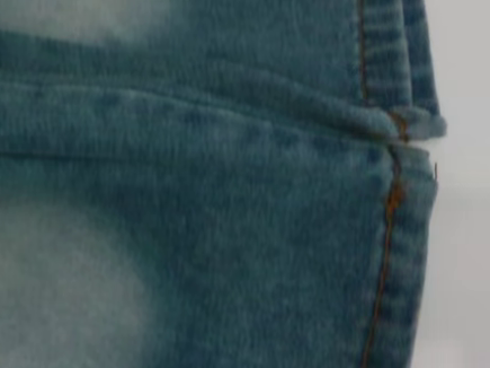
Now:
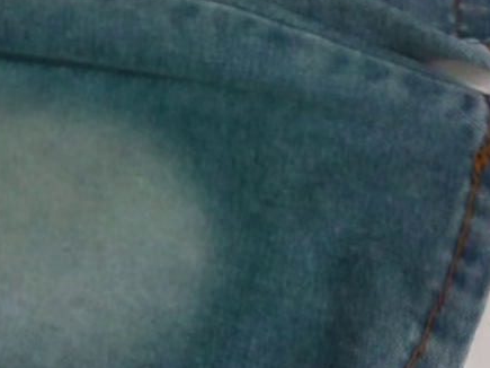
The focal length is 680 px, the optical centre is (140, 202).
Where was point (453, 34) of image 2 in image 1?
[357, 105]
